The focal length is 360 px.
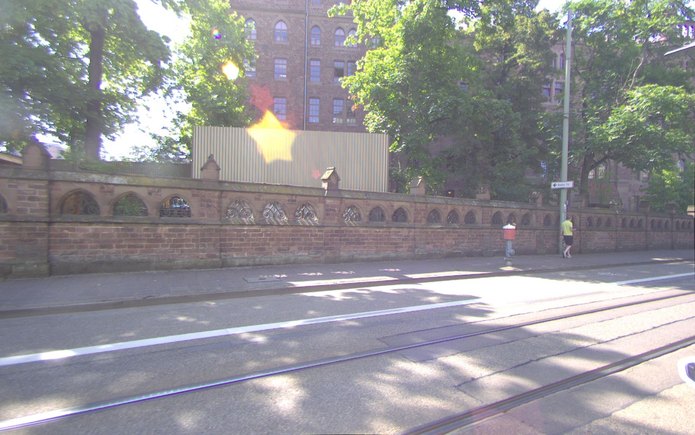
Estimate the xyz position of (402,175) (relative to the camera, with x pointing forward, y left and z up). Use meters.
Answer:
(14.72, -2.16, 1.78)

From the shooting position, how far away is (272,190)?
32.8ft

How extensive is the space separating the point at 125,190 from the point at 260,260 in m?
3.64

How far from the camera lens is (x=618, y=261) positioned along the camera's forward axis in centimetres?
1474

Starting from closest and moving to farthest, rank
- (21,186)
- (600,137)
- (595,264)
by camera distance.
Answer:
(21,186), (595,264), (600,137)

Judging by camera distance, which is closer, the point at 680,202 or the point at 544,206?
the point at 544,206

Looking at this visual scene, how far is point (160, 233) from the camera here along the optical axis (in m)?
8.74

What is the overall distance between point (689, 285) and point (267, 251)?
10811mm

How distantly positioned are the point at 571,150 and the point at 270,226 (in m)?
18.4

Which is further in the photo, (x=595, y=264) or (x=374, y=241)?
(x=595, y=264)

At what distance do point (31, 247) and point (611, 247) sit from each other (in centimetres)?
2399

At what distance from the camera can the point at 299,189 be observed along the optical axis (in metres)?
10.4

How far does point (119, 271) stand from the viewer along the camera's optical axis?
318 inches

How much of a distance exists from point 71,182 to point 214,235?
3.20m

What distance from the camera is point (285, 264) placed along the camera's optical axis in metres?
9.93

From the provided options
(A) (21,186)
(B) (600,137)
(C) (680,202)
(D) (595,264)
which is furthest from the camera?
(C) (680,202)

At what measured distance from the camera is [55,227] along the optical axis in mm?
7718

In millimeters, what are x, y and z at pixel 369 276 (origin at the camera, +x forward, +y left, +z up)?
(8854, -489, -1351)

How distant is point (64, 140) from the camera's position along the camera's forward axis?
20653 mm

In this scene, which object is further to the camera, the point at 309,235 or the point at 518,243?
the point at 518,243

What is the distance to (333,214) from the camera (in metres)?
10.9

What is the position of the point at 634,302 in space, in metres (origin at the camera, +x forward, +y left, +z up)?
(6.65, -5.29, -1.48)

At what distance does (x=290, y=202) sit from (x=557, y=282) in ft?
24.0
